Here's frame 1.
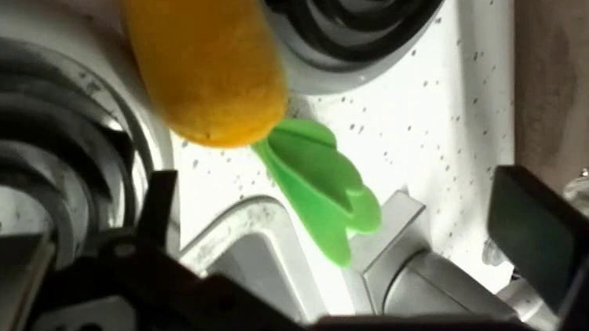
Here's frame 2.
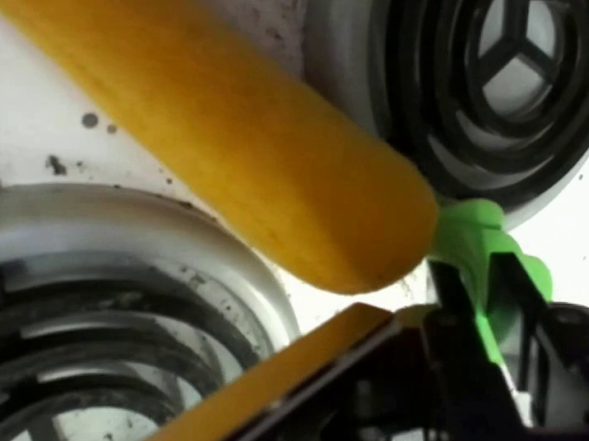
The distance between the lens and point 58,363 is 139mm.
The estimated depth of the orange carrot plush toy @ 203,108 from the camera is 119mm.
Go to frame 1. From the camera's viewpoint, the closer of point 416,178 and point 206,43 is point 206,43.
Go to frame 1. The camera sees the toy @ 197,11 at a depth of 138mm.
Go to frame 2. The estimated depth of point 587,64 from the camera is 188mm.
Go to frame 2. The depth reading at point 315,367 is 108mm.
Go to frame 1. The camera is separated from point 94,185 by 158mm.
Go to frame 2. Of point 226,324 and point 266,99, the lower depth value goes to point 266,99.
